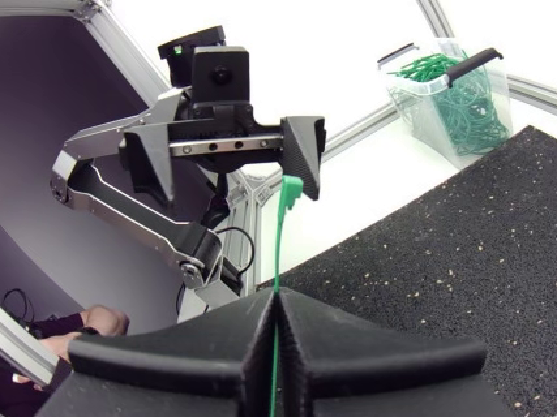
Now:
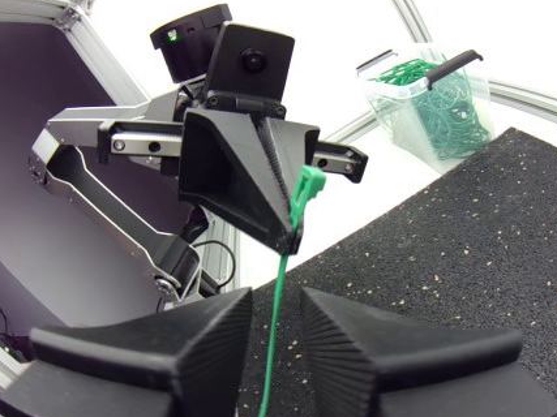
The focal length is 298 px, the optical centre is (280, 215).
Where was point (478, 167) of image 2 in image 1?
[495, 164]
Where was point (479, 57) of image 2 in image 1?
[499, 56]
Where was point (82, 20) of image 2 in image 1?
[103, 11]
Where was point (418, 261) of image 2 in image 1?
[433, 255]
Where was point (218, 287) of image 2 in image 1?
[239, 273]
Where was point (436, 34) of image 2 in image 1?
[457, 29]
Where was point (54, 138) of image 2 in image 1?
moved
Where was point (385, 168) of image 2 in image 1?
[404, 161]
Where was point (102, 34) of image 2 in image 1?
[123, 25]
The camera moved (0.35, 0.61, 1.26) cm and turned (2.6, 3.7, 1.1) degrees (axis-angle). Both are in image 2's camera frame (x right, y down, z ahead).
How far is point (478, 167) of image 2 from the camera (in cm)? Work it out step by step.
In image 1: (495, 164)
Lens distortion: too large to triangulate
Depth ≈ 38.9 cm
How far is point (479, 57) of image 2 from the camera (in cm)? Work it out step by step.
In image 1: (499, 56)
Lens distortion: too large to triangulate
Depth ≈ 31.6 cm
